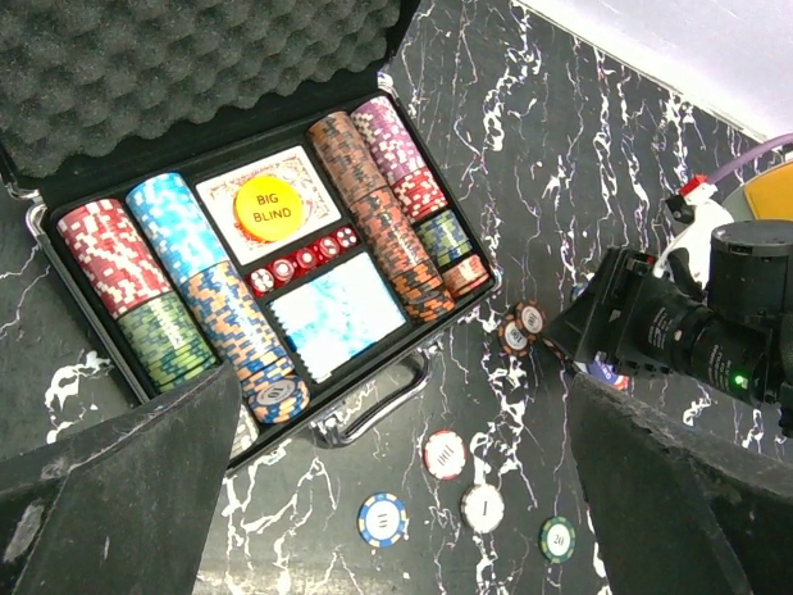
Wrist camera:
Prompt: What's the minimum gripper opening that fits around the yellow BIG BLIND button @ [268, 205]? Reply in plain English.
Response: To fit around the yellow BIG BLIND button @ [268, 205], the fingers should spread 4.7 centimeters.

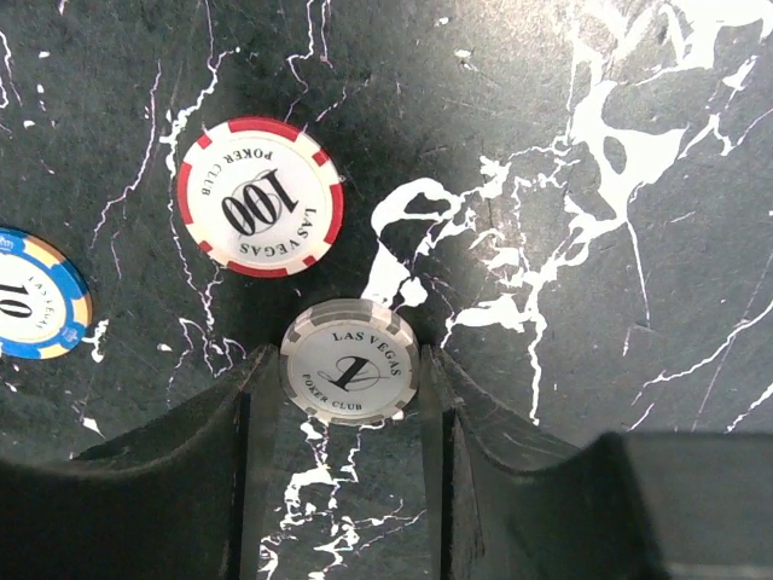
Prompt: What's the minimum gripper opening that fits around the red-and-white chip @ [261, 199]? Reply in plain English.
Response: To fit around the red-and-white chip @ [261, 199], the fingers should spread 3.9 centimeters.

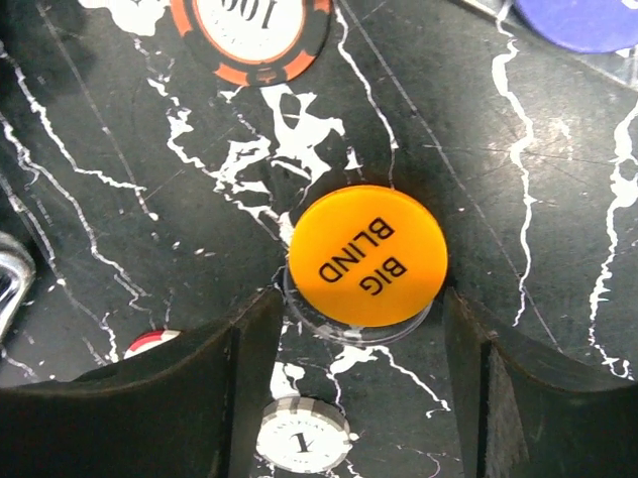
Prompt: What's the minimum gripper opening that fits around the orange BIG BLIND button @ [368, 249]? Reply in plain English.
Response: To fit around the orange BIG BLIND button @ [368, 249], the fingers should spread 4.8 centimeters.

